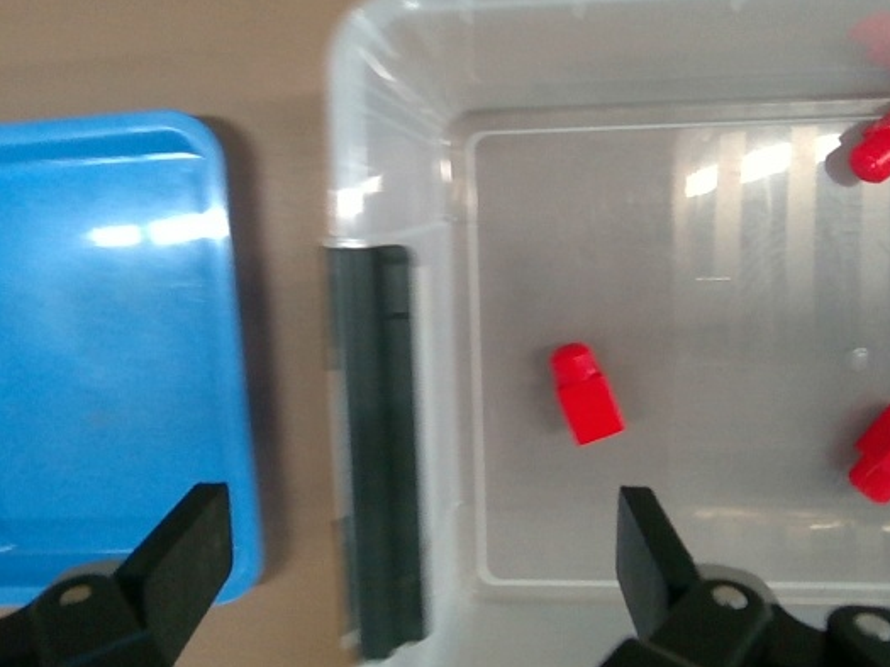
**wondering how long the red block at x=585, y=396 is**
6.1 cm

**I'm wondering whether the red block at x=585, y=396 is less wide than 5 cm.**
yes

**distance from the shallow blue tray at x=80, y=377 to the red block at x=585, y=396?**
35.6 cm

